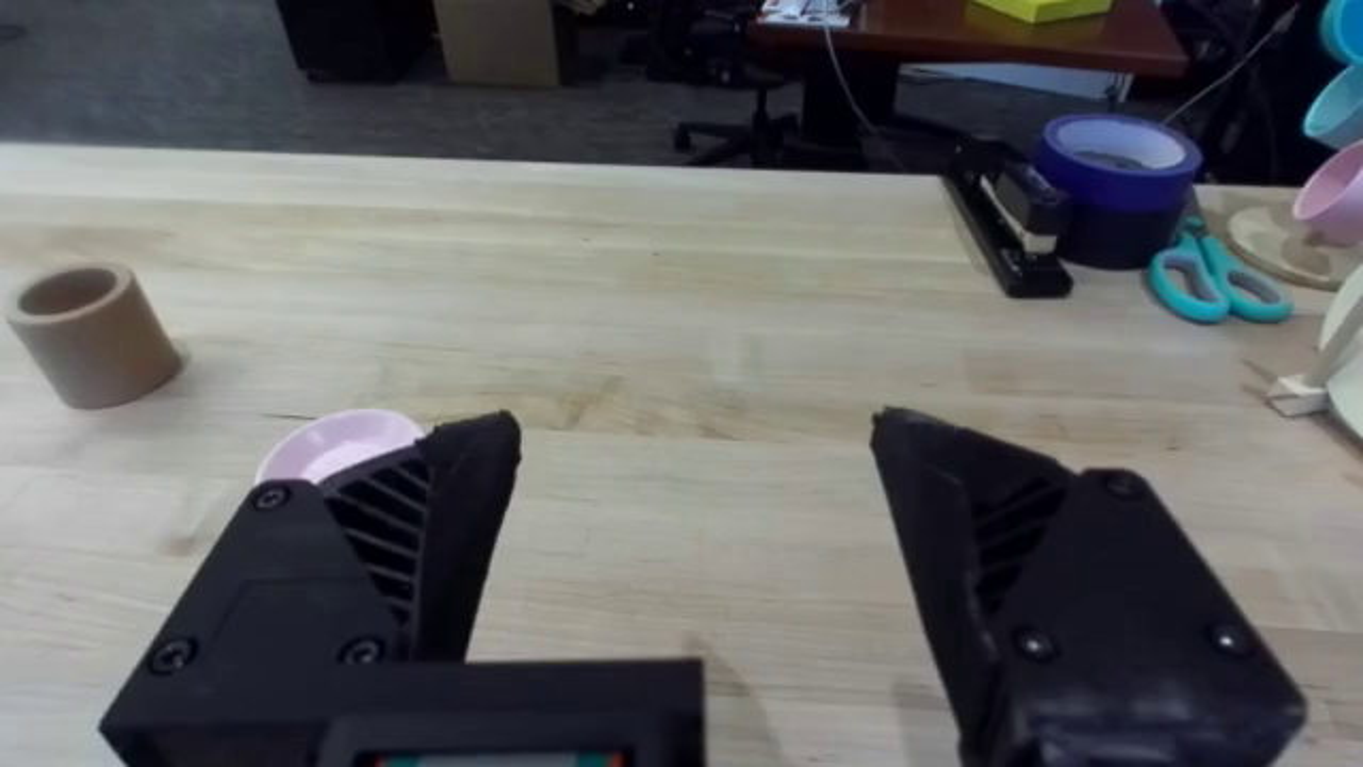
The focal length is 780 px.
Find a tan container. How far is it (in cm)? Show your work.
Pixel: (92, 335)
Edge pixels: (54, 270), (130, 401)
Size in the image = √((130 - 54)² + (401 - 270)²) = 151 px
Actual size ≈ 8.0 cm
Distance = focal length · actual size / size in the image = 780 · 8.0 / 151 = 41.3 cm
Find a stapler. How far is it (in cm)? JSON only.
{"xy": [1012, 214], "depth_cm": 51.2}
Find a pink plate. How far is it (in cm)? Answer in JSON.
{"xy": [331, 448], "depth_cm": 39.0}
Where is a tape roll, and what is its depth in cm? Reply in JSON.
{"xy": [1119, 160], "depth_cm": 53.5}
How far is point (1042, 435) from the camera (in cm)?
40.6
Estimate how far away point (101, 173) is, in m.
0.633
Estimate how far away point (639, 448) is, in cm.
39.7
